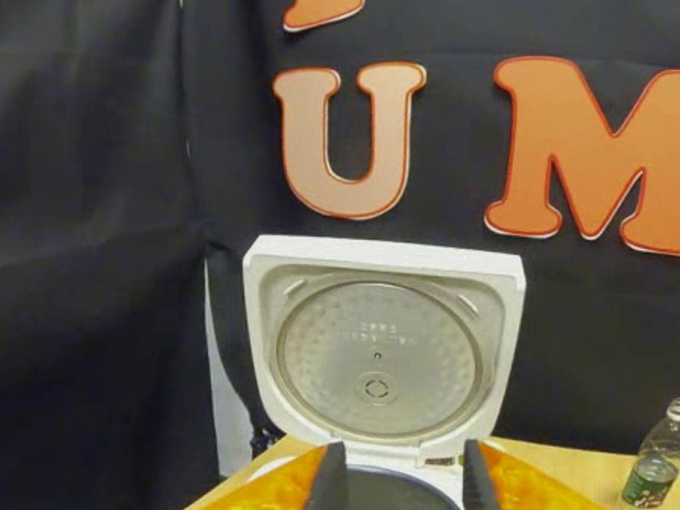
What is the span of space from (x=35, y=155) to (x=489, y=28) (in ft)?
2.53

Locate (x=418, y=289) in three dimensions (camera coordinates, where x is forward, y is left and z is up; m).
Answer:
(0.382, -0.062, -0.031)

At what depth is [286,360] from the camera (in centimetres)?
45.9

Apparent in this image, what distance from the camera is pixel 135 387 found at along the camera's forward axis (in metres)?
0.94

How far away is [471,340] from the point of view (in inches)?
15.14

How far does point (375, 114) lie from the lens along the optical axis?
77.7 centimetres

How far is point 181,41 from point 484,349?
3.340 feet

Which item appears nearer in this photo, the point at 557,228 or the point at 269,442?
the point at 557,228

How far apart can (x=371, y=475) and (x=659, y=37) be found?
736 mm

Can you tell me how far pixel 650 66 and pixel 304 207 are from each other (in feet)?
2.19

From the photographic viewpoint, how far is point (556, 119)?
0.60 meters

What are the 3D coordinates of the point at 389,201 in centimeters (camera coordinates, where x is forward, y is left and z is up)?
(79.9, -8.1, 10.2)

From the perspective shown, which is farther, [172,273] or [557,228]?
[172,273]

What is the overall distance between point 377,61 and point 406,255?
1.769ft

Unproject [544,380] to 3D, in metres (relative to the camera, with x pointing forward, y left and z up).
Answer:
(0.671, -0.307, -0.220)

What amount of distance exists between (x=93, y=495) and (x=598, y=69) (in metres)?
1.30

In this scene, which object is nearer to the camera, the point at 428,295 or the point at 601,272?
the point at 428,295

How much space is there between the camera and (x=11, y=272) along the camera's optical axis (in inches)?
25.67

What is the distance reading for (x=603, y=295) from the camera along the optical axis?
611mm

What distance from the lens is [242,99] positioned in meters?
0.98

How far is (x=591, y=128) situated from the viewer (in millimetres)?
577

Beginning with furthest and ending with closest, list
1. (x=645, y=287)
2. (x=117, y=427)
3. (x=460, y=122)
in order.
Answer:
(x=117, y=427) > (x=460, y=122) > (x=645, y=287)

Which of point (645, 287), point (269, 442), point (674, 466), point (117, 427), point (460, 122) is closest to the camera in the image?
point (674, 466)
